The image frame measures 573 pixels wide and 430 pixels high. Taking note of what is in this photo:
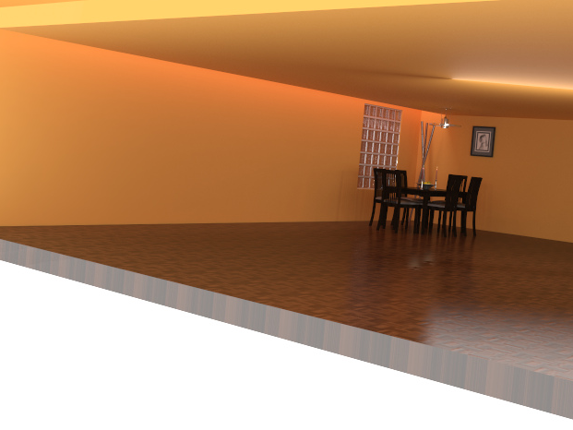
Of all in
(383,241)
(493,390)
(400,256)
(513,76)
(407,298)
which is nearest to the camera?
(493,390)

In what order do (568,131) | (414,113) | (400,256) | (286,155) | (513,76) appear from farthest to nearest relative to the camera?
1. (414,113)
2. (568,131)
3. (286,155)
4. (400,256)
5. (513,76)

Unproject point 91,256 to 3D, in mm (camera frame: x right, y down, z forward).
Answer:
(-1442, 311, 6029)

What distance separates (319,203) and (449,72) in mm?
4398

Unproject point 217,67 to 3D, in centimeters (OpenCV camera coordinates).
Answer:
(-72, -153, 839)

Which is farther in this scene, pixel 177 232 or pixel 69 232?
pixel 177 232

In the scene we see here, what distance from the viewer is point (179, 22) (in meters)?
5.47

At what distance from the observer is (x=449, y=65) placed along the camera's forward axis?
6579 millimetres

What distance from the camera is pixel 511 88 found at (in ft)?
26.2

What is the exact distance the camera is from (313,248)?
7.95m

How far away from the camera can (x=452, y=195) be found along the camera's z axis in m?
10.8

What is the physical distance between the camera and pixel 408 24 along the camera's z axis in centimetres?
481

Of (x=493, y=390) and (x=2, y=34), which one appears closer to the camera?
(x=493, y=390)

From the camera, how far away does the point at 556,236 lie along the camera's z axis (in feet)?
38.9

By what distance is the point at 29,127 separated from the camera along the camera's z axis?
7470 millimetres

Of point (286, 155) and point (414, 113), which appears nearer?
point (286, 155)

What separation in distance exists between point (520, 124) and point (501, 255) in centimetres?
377

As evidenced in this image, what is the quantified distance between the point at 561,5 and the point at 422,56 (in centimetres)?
231

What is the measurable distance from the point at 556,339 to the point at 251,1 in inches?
103

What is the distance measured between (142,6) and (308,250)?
3109mm

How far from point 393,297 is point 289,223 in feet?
16.5

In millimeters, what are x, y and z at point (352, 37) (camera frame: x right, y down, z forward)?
(450, -1202, 5504)

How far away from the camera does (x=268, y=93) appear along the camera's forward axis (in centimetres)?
1012
